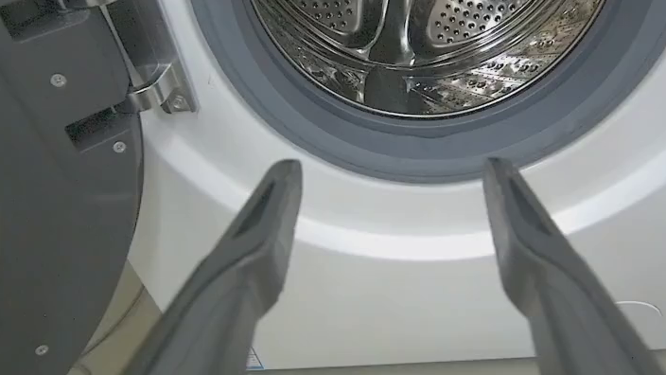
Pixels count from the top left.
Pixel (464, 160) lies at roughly 38 cm from the camera.
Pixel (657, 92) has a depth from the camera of 32 cm.
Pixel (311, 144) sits 38 cm from the camera.
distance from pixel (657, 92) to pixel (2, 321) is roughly 48 cm
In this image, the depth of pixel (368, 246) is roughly 44 cm.
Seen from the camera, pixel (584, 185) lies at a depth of 39 cm.
